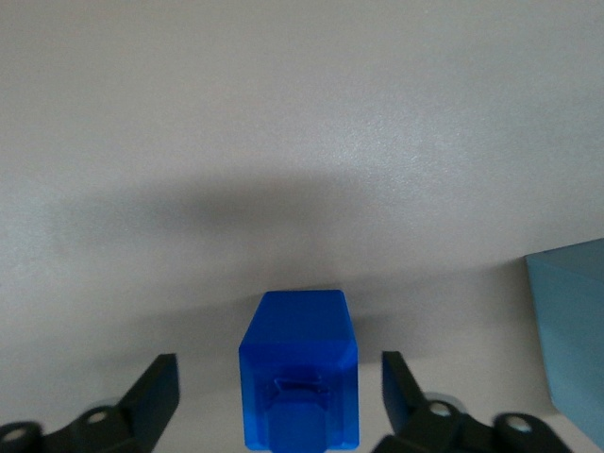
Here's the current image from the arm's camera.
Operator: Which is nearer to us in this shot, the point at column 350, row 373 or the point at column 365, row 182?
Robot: The point at column 350, row 373
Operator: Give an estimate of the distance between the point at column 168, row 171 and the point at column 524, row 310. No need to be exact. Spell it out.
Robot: Eight inches
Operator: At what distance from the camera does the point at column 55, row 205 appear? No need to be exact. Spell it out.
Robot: Eight inches
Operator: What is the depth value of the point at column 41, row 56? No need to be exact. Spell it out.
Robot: Eight inches
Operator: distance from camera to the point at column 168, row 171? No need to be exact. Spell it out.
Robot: Eight inches
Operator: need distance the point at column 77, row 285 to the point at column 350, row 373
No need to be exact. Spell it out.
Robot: Seven inches
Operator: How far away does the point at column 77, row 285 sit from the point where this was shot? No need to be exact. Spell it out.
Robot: Eight inches
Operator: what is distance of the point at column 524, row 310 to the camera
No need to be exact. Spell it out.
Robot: Eight inches
